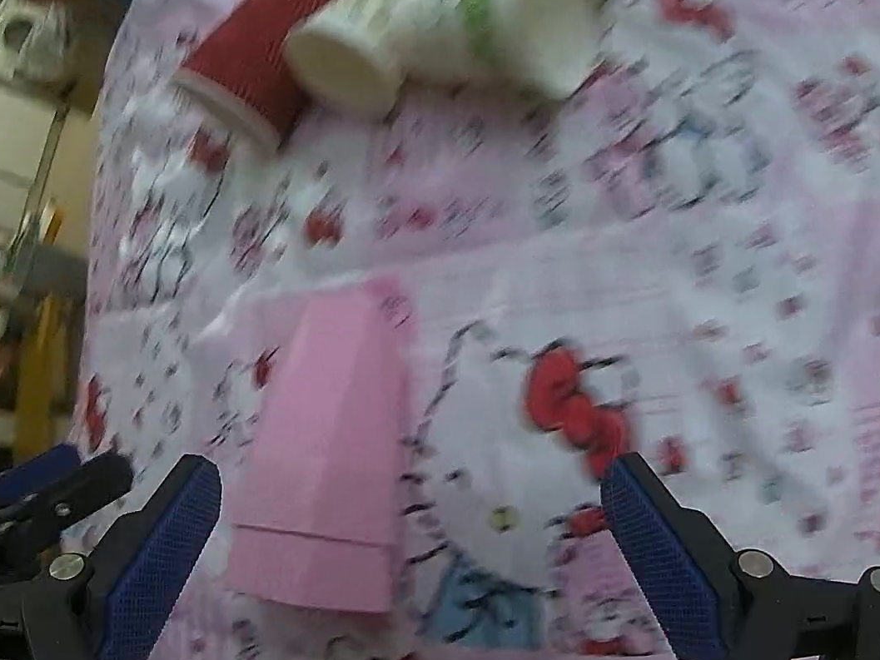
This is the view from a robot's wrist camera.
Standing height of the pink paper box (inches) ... 3
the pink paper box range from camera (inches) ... 6
